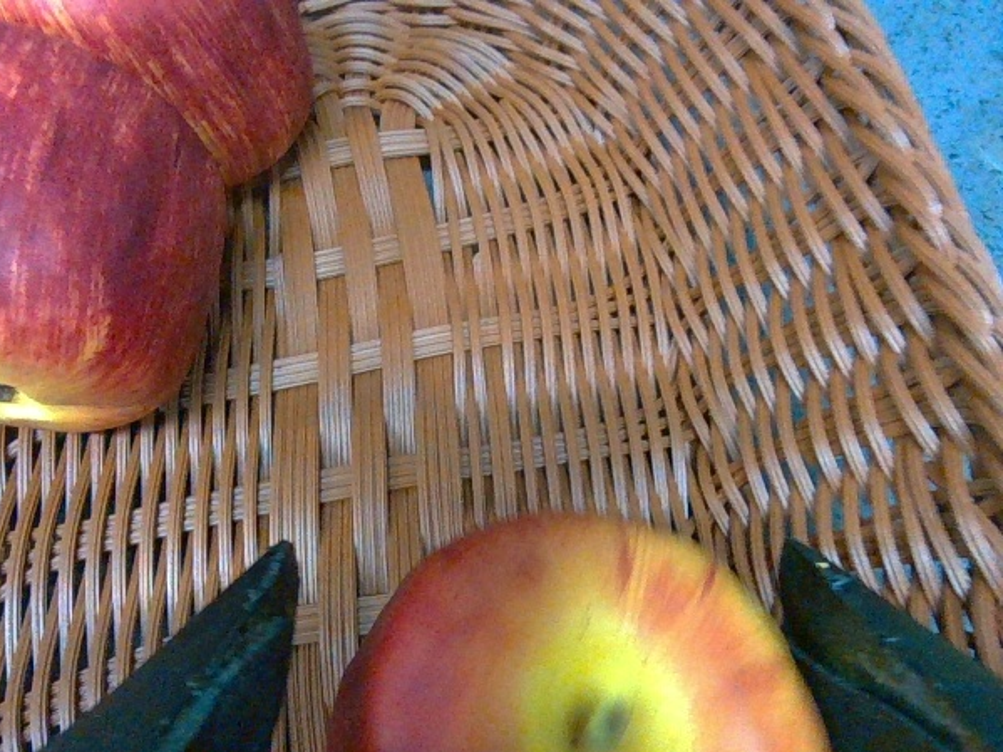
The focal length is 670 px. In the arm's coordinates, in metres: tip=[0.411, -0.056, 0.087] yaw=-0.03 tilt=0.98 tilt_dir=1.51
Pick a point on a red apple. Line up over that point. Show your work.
Red apple: pixel (561, 660)
Where the gripper would land: (525, 552)
Gap right in the image: about 0.002 m
Gap up in the image: about -0.017 m
Image right, in the arm's axes = (cos(yaw), sin(yaw)) = (cos(-0.03), sin(-0.03)) = (1.000, -0.030)
Image up, in the arm's axes = (-sin(yaw), cos(yaw)) = (0.030, 1.000)
Move = gap right * image right + gap up * image up = 0.002 * (1.000, -0.030) + (-0.017) * (0.030, 1.000) = (0.001, -0.017) m
Goal = tip + move = (0.411, -0.056) + (0.001, -0.017) = (0.412, -0.073) m
Length of the move = sqrt(0.001^2 + (-0.017)^2) = 0.017 m
Lined up before the move (within 0.02 m)? 0.017 < 0.02, so yes
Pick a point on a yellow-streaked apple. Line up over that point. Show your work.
Yellow-streaked apple: pixel (226, 59)
Where the gripper would land: (525, 552)
Gap right in the image: about -0.061 m
Gap up in the image: about 0.101 m
Image right, in the arm's axes = (cos(yaw), sin(yaw)) = (cos(-0.03), sin(-0.03)) = (1.000, -0.030)
Image up, in the arm's axes = (-sin(yaw), cos(yaw)) = (0.030, 1.000)
Move = gap right * image right + gap up * image up = -0.061 * (1.000, -0.030) + 0.101 * (0.030, 1.000) = (-0.058, 0.103) m
Goal = tip + move = (0.411, -0.056) + (-0.058, 0.103) = (0.353, 0.047) m
Length of the move = sqrt((-0.058)^2 + 0.103^2) = 0.118 m
Lined up before the move (within 0.02 m)? 0.118 >= 0.02, so no
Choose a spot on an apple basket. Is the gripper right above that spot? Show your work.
Apple basket: pixel (643, 260)
Where the gripper would land: (525, 552)
Gap right in the image: about 0.041 m
Gap up in the image: about 0.092 m
Image right, in the arm's axes = (cos(yaw), sin(yaw)) = (cos(-0.03), sin(-0.03)) = (1.000, -0.030)
Image up, in the arm's axes = (-sin(yaw), cos(yaw)) = (0.030, 1.000)
Move = gap right * image right + gap up * image up = 0.041 * (1.000, -0.030) + 0.092 * (0.030, 1.000) = (0.044, 0.091) m
Goal = tip + move = (0.411, -0.056) + (0.044, 0.091) = (0.455, 0.035) m
Length of the move = sqrt(0.044^2 + 0.091^2) = 0.101 m
Lined up (within 0.02 m)? 0.101 >= 0.02, so no
